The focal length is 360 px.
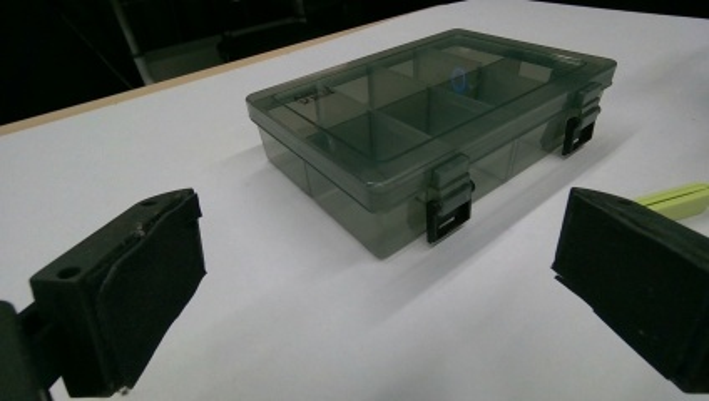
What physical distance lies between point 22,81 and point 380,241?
74.93 inches

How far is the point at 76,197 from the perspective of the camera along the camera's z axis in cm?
23.9

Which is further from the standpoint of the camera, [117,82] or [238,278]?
[117,82]

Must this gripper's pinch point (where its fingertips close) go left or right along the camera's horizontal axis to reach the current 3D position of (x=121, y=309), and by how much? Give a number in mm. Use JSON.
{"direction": "left", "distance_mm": 51}

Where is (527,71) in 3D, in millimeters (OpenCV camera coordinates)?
(127, -96, 266)

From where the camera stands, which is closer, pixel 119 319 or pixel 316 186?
pixel 119 319

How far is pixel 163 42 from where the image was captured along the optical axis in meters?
1.52

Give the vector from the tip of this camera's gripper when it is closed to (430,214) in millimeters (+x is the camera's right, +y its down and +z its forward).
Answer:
(25, 5, 55)

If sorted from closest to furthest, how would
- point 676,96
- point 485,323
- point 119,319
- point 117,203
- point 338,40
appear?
point 119,319 < point 485,323 < point 117,203 < point 676,96 < point 338,40

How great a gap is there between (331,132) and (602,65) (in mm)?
175

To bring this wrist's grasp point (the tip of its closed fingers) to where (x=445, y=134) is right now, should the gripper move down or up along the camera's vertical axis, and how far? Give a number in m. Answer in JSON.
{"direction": "up", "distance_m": 0.034}

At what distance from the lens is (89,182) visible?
25.2cm

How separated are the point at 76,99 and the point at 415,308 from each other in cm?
193.6

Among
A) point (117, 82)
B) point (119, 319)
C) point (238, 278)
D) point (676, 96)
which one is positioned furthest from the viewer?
point (117, 82)

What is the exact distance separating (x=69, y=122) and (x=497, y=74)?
0.37 meters

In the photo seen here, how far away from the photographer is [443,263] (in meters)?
0.17

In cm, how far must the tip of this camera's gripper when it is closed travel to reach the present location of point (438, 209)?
5.9

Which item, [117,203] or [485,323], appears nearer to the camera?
[485,323]

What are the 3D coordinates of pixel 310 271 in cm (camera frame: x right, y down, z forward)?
(-2.1, 3.4, 17.5)

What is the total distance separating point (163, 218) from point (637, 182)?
0.793 feet

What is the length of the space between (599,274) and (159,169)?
0.883ft

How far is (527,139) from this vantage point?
0.665 feet

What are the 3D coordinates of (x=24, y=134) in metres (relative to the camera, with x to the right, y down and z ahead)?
(-0.296, -0.059, 0.323)

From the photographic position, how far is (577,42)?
40.1cm

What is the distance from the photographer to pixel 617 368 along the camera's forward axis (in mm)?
128

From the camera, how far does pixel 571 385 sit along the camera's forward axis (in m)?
0.12

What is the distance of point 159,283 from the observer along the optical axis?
0.243 feet
